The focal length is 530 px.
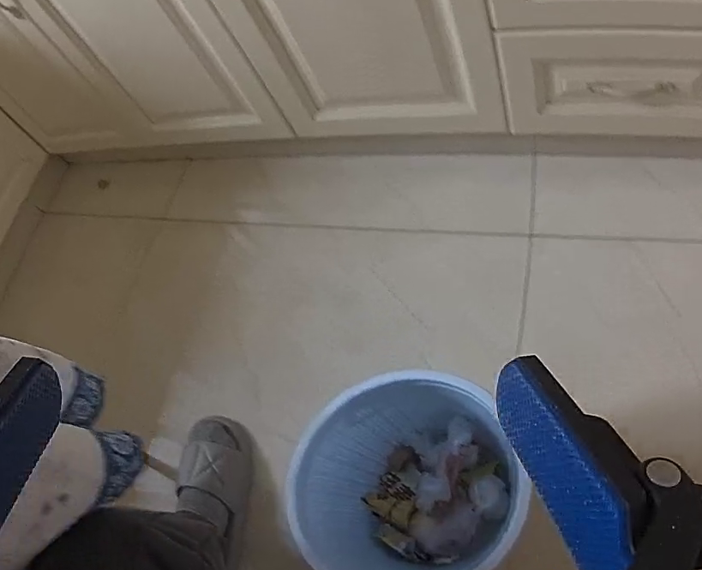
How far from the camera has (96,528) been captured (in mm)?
304

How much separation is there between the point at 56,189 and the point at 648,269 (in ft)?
4.54

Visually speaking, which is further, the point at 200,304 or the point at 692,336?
the point at 200,304

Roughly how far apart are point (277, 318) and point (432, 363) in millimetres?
276

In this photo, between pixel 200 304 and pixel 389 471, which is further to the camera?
pixel 200 304

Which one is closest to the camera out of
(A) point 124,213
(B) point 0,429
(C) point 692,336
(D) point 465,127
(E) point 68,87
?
(B) point 0,429

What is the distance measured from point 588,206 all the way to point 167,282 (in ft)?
2.57

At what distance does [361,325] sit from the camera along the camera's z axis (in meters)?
0.84

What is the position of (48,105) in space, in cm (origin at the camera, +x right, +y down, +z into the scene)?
(-69.1, -40.0, 102.1)

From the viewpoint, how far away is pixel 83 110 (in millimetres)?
1012

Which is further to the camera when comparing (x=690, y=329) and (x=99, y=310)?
(x=99, y=310)

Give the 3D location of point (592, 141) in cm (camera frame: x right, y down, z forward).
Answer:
(42.4, -22.9, 82.3)

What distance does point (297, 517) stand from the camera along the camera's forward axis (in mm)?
496

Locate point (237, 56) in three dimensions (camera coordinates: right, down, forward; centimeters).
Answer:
(-17.8, -36.6, 77.8)

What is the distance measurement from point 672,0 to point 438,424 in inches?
23.85

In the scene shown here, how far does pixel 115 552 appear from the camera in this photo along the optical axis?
11.74 inches

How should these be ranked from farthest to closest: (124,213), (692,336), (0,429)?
(124,213) > (692,336) > (0,429)

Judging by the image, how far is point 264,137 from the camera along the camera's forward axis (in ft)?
3.23

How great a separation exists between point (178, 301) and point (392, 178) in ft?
1.51

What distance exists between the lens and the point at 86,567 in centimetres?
27.6

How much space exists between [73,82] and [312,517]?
938 millimetres

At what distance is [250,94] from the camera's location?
2.841 ft

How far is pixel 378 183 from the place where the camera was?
0.94 meters
